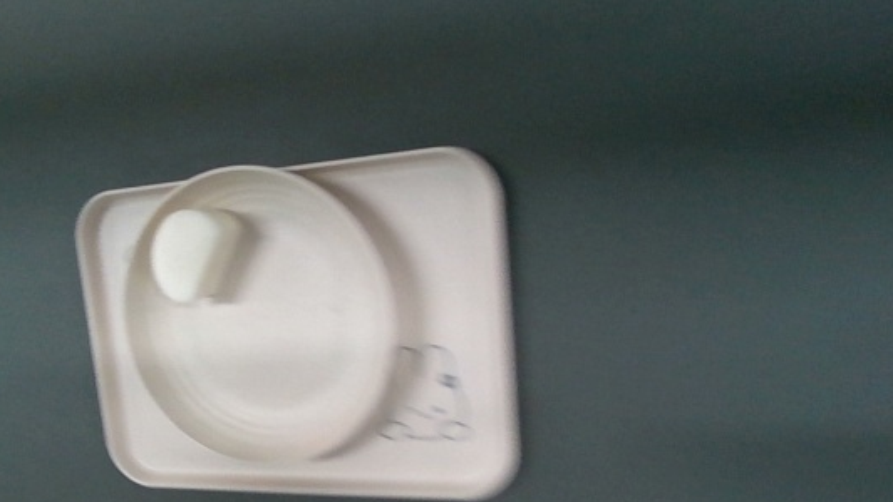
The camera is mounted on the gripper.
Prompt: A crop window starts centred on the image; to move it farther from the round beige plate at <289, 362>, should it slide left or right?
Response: right

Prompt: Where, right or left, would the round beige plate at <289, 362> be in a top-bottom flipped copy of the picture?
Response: left

